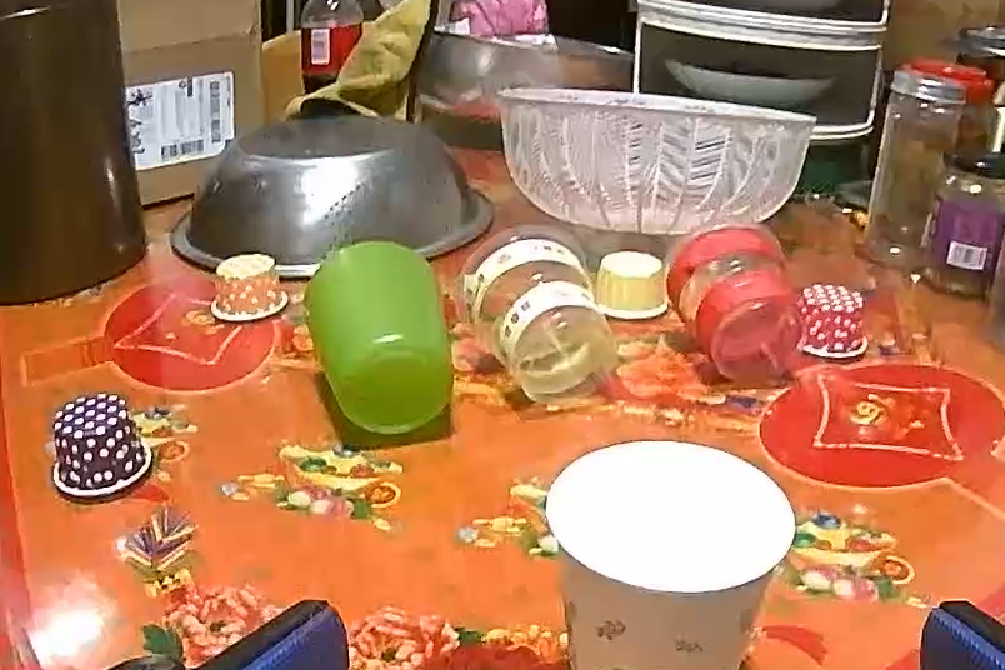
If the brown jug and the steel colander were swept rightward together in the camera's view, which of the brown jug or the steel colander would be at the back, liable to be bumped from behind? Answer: The brown jug.
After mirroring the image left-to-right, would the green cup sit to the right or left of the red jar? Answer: Right.
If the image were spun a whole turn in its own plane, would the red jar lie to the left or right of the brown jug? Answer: Right.
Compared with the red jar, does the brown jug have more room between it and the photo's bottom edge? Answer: Yes.
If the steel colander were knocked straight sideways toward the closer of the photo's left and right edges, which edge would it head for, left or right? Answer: Left.
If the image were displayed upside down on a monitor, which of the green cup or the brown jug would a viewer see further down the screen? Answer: The brown jug.
